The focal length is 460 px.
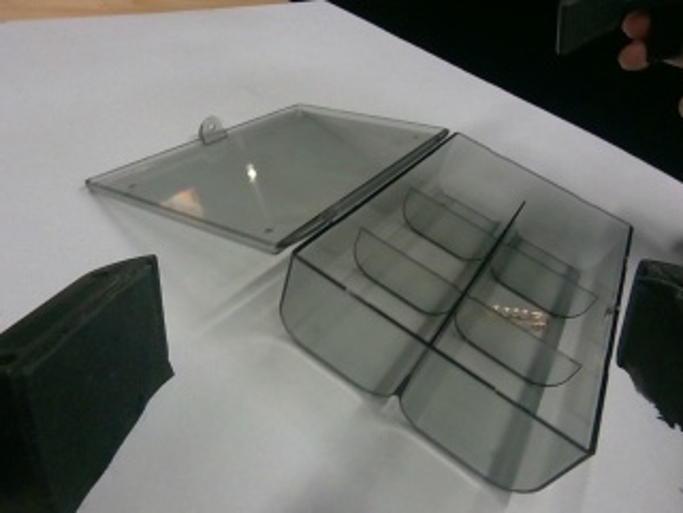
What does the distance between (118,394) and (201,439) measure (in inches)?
3.82

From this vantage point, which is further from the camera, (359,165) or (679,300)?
(359,165)

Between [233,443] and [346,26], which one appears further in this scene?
[346,26]

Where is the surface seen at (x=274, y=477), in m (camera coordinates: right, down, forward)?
(-0.023, 0.075, 0.158)

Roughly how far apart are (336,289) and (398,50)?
1.526 ft

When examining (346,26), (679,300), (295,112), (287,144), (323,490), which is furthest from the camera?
(346,26)

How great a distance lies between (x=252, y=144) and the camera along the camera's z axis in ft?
1.013

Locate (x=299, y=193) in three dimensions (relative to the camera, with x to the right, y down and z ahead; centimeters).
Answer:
(-2.5, -3.8, 28.1)

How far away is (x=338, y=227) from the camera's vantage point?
204 millimetres

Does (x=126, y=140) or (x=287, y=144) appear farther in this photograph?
(x=287, y=144)

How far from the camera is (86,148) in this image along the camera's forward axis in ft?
0.855

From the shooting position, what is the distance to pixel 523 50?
681 mm

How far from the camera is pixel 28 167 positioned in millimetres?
236

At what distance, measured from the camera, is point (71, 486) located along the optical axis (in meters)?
0.064

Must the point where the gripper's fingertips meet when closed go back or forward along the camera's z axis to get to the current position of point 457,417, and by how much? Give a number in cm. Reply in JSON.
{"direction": "forward", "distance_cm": 5.4}

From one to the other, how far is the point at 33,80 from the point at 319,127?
188 millimetres

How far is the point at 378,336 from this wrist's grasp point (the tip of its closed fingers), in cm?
6.0

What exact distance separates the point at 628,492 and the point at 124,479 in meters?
0.196

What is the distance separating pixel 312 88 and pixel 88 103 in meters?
0.181

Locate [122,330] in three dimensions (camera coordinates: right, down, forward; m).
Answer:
(-0.035, 0.012, 0.074)

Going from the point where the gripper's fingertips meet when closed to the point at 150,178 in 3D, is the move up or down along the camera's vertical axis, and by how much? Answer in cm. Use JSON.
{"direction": "up", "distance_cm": 5.0}

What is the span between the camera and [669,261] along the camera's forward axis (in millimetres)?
353

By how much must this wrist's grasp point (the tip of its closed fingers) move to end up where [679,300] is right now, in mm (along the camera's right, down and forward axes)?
(39, -1, -46)

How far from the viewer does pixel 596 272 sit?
287mm

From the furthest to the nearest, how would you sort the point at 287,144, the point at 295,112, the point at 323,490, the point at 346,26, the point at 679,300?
the point at 346,26, the point at 295,112, the point at 287,144, the point at 323,490, the point at 679,300

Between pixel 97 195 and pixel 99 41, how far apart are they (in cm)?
19.3

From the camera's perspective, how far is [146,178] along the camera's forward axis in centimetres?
25.4
